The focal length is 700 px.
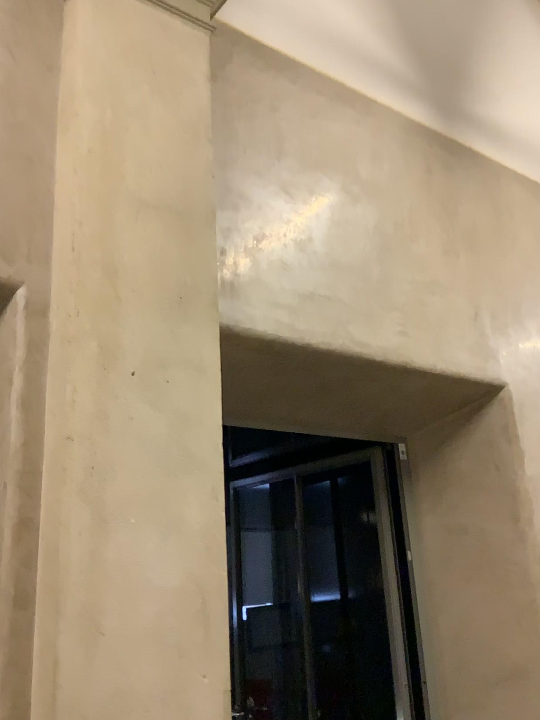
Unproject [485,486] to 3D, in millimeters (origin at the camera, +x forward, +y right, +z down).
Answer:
(3673, 1138, 666)

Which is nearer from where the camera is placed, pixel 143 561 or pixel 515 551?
pixel 143 561

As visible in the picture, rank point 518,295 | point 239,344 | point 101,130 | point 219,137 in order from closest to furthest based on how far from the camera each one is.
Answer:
1. point 101,130
2. point 239,344
3. point 219,137
4. point 518,295

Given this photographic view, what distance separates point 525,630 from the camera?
3390mm

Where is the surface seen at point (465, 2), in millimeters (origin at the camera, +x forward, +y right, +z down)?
(4816, 1352, -2464)

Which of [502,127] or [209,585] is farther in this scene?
[502,127]

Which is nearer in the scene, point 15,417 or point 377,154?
point 15,417

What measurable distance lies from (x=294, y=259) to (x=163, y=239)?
81 cm

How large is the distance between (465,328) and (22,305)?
232 centimetres

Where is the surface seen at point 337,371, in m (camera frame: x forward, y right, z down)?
(3.15, 0.31, 0.05)

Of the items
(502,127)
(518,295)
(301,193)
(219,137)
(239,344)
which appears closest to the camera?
(239,344)

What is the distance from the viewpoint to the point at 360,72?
3740mm

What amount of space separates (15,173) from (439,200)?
7.80 feet

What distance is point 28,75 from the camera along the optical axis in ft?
8.11

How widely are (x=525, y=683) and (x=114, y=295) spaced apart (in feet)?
8.84

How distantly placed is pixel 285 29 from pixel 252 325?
5.40ft

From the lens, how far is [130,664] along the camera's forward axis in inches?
75.3

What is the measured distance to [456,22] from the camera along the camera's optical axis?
4619 millimetres

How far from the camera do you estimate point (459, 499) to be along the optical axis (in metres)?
3.74

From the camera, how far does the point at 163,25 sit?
8.80 ft

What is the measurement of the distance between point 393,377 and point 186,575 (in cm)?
161

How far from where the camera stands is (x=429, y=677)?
3.60 meters

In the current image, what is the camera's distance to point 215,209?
2840 millimetres
